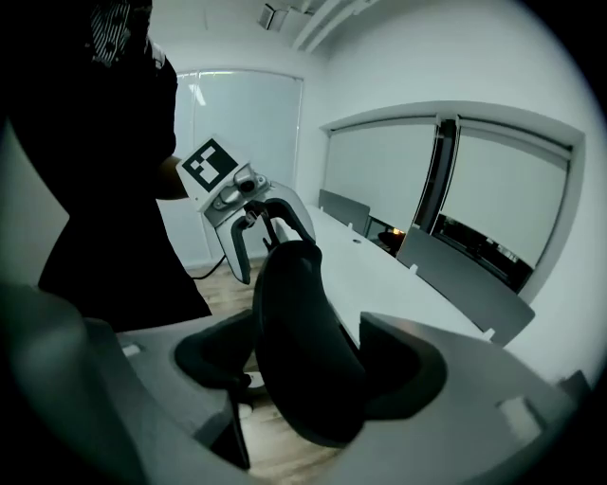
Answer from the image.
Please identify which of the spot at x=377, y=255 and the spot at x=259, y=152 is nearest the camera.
the spot at x=377, y=255
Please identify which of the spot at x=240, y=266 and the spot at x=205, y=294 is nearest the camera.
the spot at x=240, y=266
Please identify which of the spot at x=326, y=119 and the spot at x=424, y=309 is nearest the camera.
the spot at x=424, y=309
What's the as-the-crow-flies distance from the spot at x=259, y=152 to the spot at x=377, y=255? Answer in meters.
about 1.63 metres
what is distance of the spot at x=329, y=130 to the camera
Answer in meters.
about 1.55 metres
